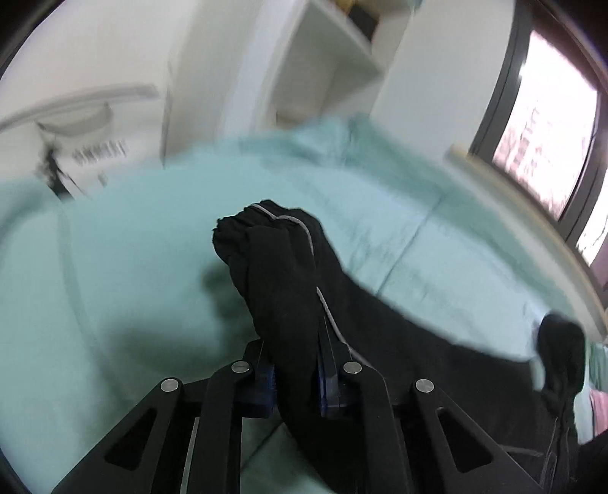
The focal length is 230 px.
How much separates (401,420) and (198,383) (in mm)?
72

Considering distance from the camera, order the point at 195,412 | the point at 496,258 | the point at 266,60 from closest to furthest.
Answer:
the point at 195,412
the point at 266,60
the point at 496,258

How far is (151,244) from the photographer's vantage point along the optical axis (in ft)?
0.576

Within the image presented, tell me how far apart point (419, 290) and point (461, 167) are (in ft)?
2.172

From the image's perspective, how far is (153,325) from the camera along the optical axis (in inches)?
5.20

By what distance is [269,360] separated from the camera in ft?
0.277

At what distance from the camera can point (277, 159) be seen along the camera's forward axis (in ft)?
1.392

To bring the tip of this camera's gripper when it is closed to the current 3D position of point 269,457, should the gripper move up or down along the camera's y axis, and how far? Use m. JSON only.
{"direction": "down", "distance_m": 0.080}

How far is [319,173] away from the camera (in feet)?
1.448

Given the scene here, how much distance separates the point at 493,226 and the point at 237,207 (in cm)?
79.5

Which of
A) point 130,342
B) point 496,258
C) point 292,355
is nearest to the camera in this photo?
point 292,355

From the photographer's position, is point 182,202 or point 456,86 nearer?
point 182,202

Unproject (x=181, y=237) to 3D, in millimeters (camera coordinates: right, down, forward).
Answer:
(-107, -21, 196)

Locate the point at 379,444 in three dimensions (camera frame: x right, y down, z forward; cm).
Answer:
(2.0, 4.6, 4.3)

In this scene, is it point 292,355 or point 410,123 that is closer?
point 292,355

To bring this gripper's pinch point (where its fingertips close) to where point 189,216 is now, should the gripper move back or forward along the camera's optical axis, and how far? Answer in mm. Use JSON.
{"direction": "forward", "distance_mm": 90}

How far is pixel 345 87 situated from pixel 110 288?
97.0cm

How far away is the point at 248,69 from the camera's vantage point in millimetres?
295

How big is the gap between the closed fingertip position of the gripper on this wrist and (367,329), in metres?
0.082

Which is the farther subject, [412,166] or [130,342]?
[412,166]

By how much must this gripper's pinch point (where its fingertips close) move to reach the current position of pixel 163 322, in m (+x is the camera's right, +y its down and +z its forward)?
(-0.091, 0.007, 0.007)

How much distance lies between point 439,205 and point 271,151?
19.89 inches

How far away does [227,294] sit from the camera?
17.5cm

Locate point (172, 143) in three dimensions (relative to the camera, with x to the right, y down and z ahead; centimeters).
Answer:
(-25.6, -23.6, 38.8)

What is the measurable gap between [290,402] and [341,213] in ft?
0.986

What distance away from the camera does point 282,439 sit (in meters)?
0.112

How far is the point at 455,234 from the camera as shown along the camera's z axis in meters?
0.500
